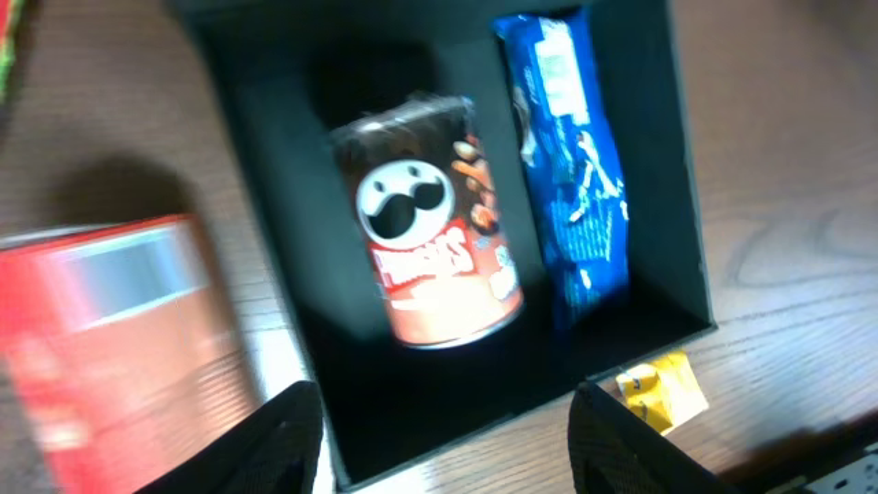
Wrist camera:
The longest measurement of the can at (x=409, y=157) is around 4.0 inches.
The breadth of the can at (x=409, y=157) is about 2.3 inches.
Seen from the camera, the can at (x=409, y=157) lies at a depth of 7.0 inches.
